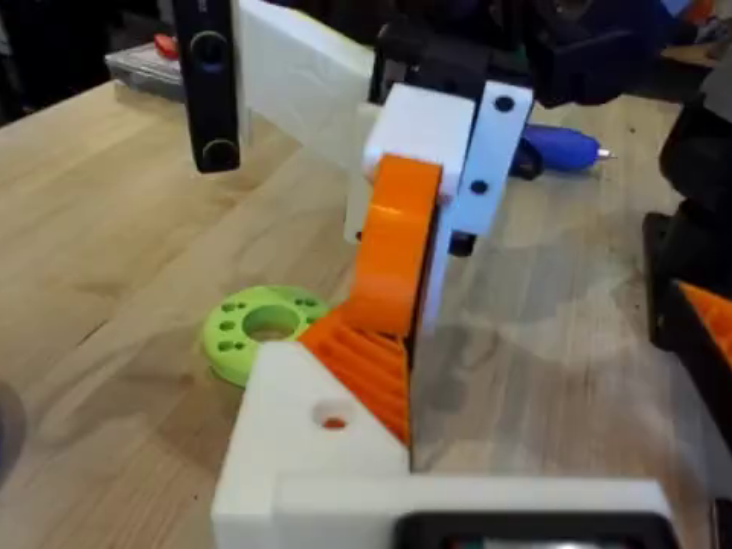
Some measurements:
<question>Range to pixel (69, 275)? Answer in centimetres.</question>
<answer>45.0 cm.</answer>
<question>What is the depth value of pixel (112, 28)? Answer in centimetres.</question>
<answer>231.4 cm.</answer>
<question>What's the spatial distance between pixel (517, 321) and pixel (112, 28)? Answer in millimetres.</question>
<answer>2427 mm.</answer>
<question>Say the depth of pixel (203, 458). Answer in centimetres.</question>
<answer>32.3 cm.</answer>
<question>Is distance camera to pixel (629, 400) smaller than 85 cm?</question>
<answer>Yes.</answer>
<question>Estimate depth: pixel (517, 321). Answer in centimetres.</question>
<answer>42.6 cm.</answer>
